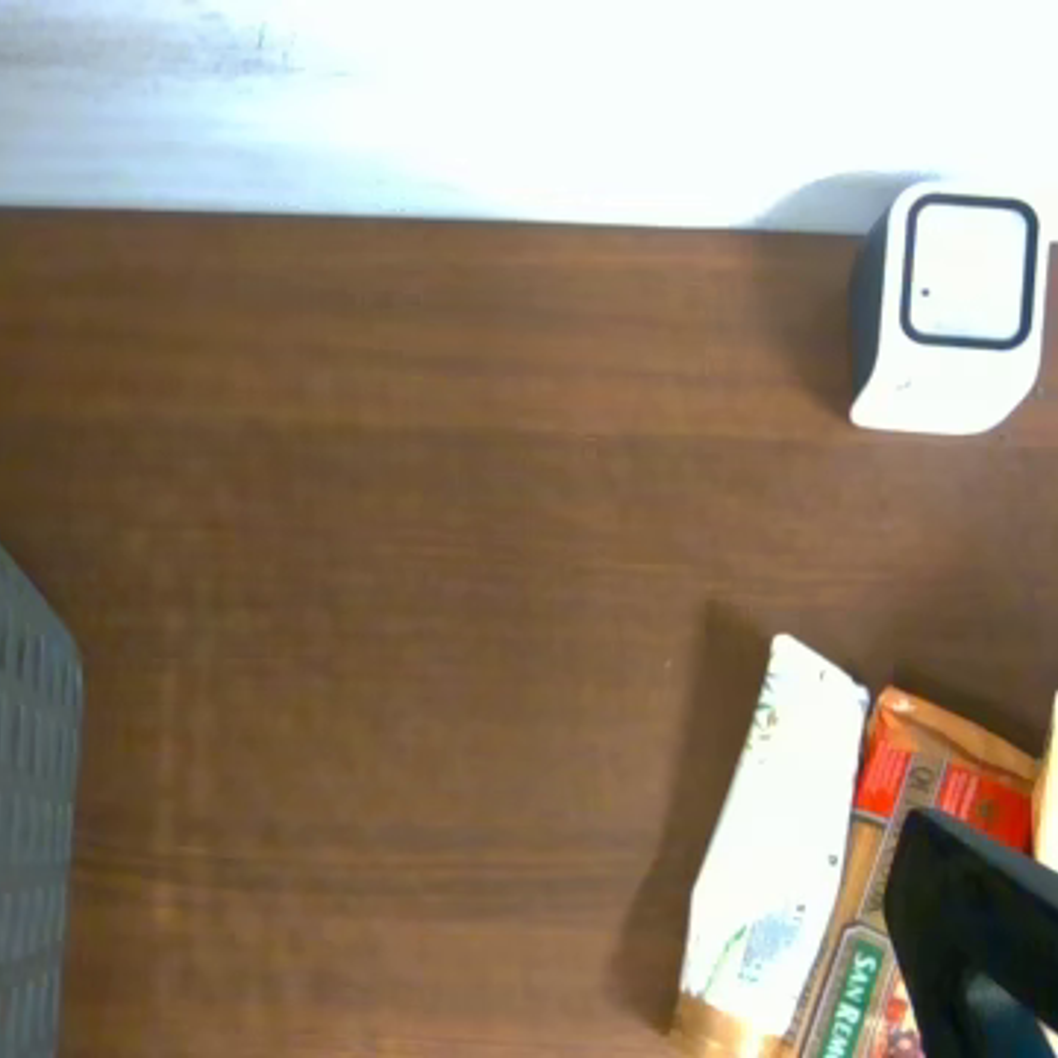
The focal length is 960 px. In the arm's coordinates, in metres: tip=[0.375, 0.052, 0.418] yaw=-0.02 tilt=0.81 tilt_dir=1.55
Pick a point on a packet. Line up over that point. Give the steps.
Packet: pixel (765, 886)
Spot straight below the gripper: (421, 879)
Offset right in the image ≈ 0.169 m
Offset up in the image ≈ -0.003 m
Image right, in the arm's axes = (cos(yaw), sin(yaw)) = (cos(-0.02), sin(-0.02)) = (1.000, -0.020)
Image up, in the arm's axes = (-sin(yaw), cos(yaw)) = (0.020, 1.000)
Move = offset right × image right + offset up × image up = 0.169 × (1.000, -0.020) + (-0.003) × (0.020, 1.000) = (0.169, -0.006) m
Target = tip + move = (0.375, 0.052) + (0.169, -0.006) = (0.544, 0.046) m
Length of the move = √(0.169² + (-0.006)²) = 0.169 m
Already lined up (within 0.02 m)? 0.169 ≥ 0.02, so no
